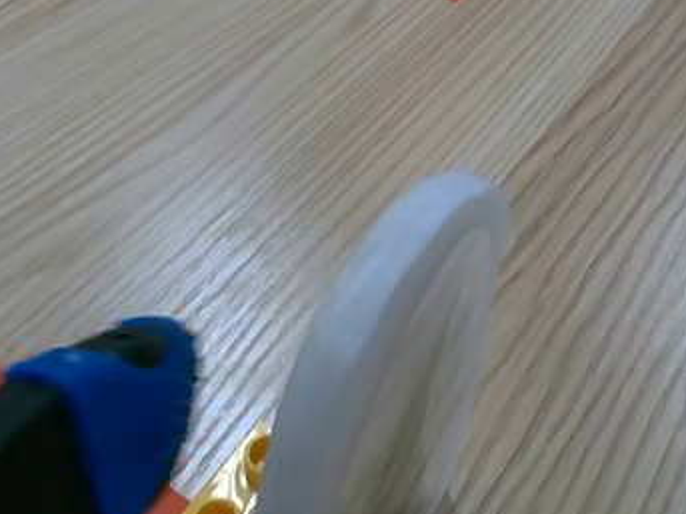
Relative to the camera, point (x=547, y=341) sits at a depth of 19.8 cm.
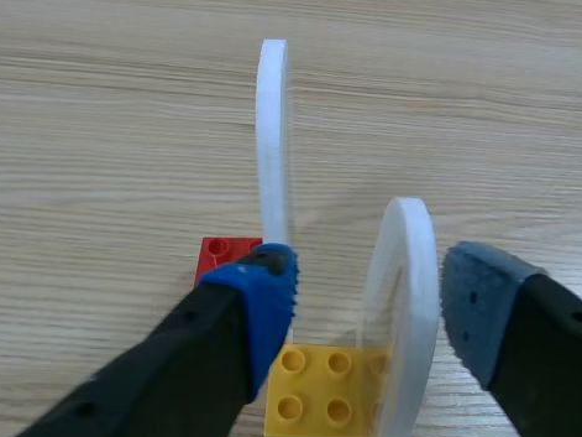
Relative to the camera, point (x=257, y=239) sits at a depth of 18.9 cm.
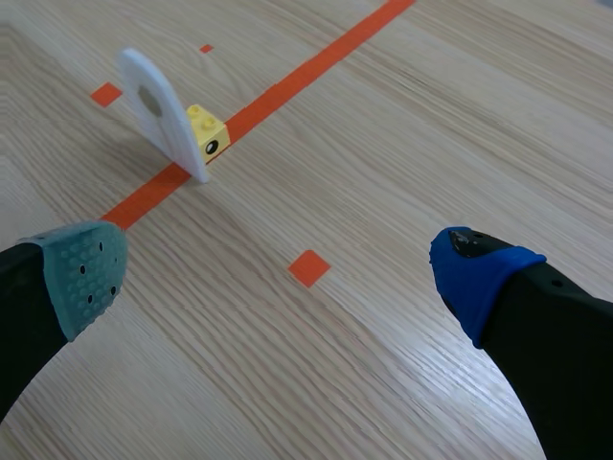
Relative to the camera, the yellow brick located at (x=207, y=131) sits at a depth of 25.6 cm.
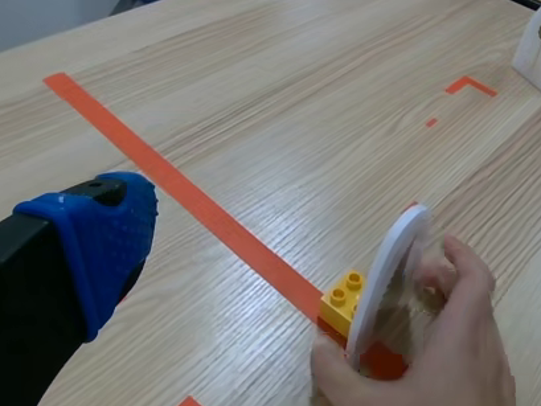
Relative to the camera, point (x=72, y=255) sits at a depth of 9.1 cm.
